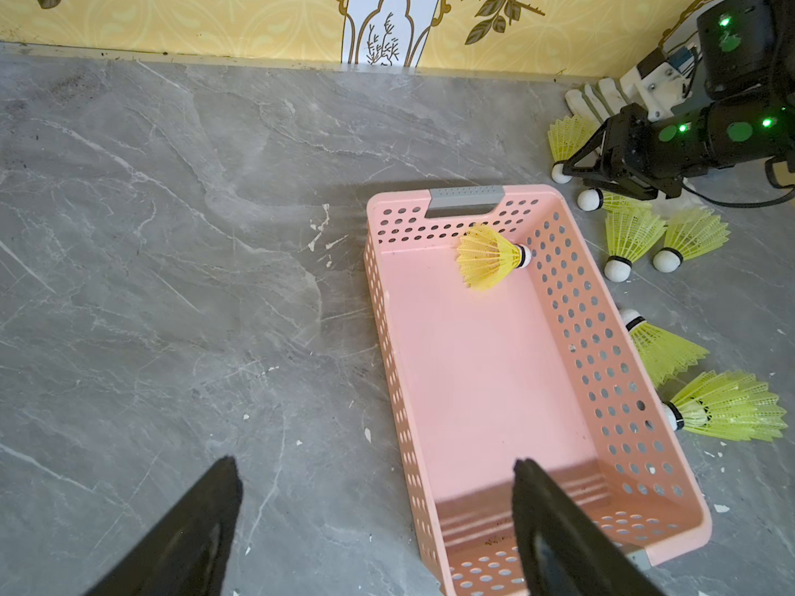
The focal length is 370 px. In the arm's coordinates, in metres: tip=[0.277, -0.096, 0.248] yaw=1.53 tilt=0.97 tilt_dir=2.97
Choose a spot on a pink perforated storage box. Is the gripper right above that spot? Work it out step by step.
Pink perforated storage box: pixel (514, 371)
Spot straight below the gripper: (315, 480)
Error right in the image: about 0.195 m
Error up in the image: about 0.092 m
Image right, in the arm's axes = (cos(yaw), sin(yaw)) = (cos(1.53), sin(1.53)) = (0.041, 0.999)
Image up, in the arm's axes = (-sin(yaw), cos(yaw)) = (-0.999, 0.041)
Move = error right * image right + error up * image up = 0.195 * (0.041, 0.999) + 0.092 * (-0.999, 0.041) = (-0.084, 0.199) m
Goal = tip + move = (0.277, -0.096) + (-0.084, 0.199) = (0.193, 0.103) m
Length of the move = sqrt((-0.084)^2 + 0.199^2) = 0.216 m
Lined up (within 0.02 m)? 0.216 >= 0.02, so no
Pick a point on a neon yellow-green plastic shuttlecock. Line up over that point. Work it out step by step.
Neon yellow-green plastic shuttlecock: pixel (726, 406)
Spot straight below the gripper: (315, 480)
Error right in the image: about 0.382 m
Error up in the image: about 0.058 m
Image right, in the arm's axes = (cos(yaw), sin(yaw)) = (cos(1.53), sin(1.53)) = (0.041, 0.999)
Image up, in the arm's axes = (-sin(yaw), cos(yaw)) = (-0.999, 0.041)
Move = error right * image right + error up * image up = 0.382 * (0.041, 0.999) + 0.058 * (-0.999, 0.041) = (-0.042, 0.384) m
Goal = tip + move = (0.277, -0.096) + (-0.042, 0.384) = (0.235, 0.288) m
Length of the move = sqrt((-0.042)^2 + 0.384^2) = 0.386 m
Lined up to begin with (within 0.02 m)? 0.386 >= 0.02, so no
